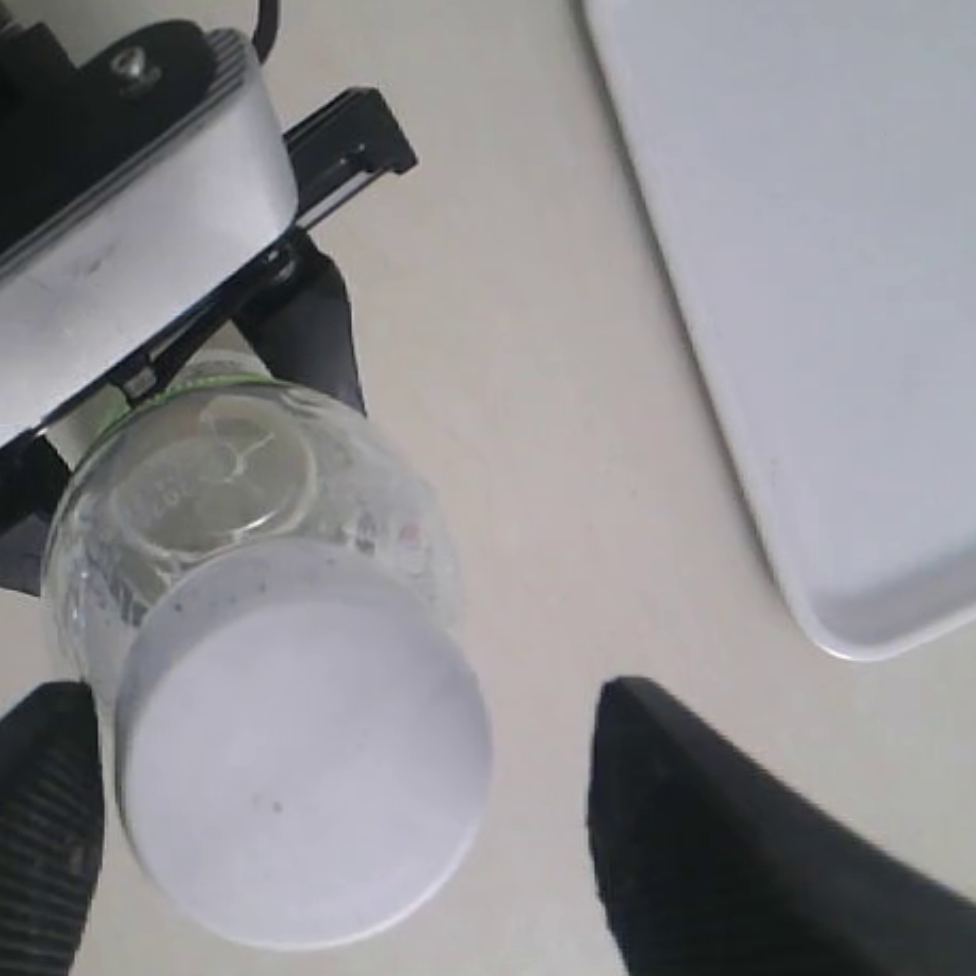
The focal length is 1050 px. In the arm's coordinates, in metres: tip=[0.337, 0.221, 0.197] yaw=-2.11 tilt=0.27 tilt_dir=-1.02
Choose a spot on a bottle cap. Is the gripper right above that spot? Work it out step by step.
Bottle cap: pixel (305, 795)
Where the gripper would land: (351, 758)
Error right in the picture: about -0.007 m
Error up in the picture: about 0.002 m
Picture right, in the arm's axes = (cos(yaw), sin(yaw)) = (cos(-2.11), sin(-2.11)) = (-0.513, -0.858)
Picture up, in the arm's axes = (-sin(yaw), cos(yaw)) = (0.858, -0.513)
Move = error right * picture right + error up * picture up = -0.007 * (-0.513, -0.858) + 0.002 * (0.858, -0.513) = (0.005, 0.005) m
New position = tip + move = (0.337, 0.221) + (0.005, 0.005) = (0.342, 0.226) m
Length of the move = sqrt(0.005^2 + 0.005^2) = 0.007 m
Lined up (within 0.02 m)? 0.007 < 0.02, so yes
